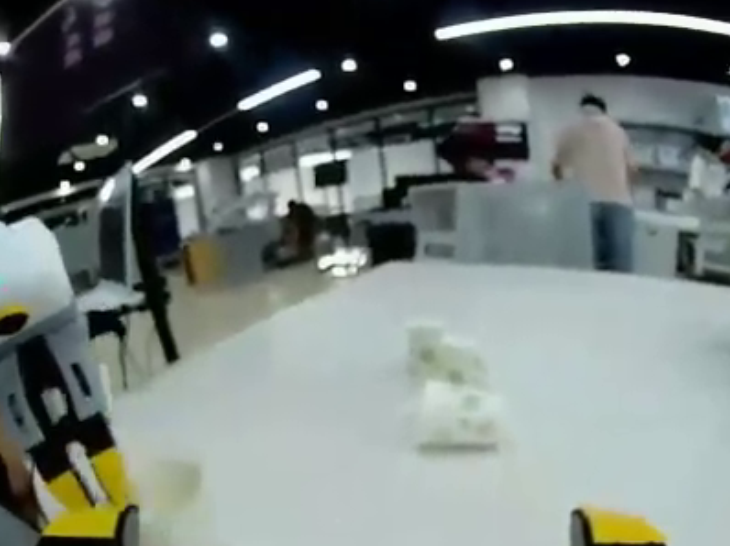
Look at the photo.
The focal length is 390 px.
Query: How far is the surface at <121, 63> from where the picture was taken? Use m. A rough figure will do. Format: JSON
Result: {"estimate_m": 0.5}
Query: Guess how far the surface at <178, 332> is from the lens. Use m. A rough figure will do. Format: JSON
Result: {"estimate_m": 3.5}
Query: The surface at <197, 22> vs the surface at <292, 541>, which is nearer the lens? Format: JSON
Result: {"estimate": "surface at <292, 541>"}
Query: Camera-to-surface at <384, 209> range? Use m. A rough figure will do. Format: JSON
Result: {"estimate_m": 5.0}
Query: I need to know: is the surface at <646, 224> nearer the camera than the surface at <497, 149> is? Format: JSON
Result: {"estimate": true}
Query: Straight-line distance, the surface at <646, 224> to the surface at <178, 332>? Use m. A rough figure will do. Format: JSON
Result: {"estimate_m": 4.1}
